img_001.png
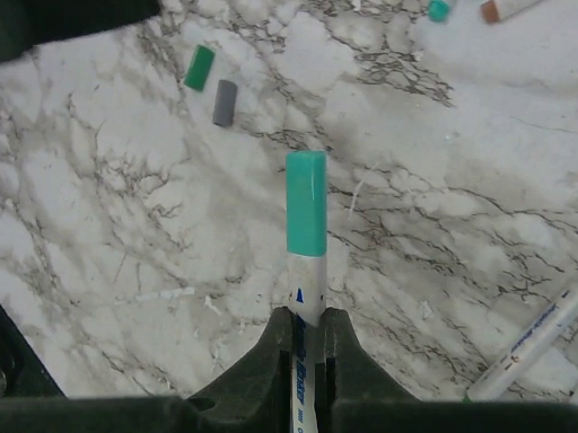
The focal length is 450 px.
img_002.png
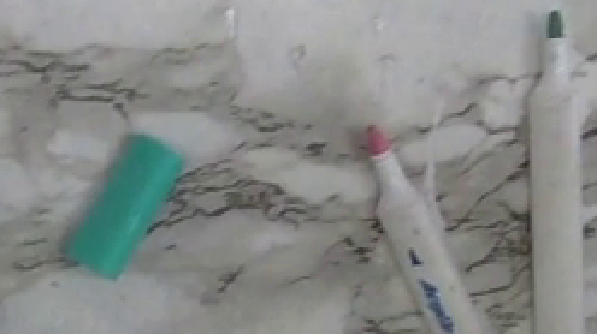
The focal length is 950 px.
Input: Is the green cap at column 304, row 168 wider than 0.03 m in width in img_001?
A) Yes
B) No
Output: B)
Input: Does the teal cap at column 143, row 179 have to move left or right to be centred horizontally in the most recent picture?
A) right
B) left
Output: A)
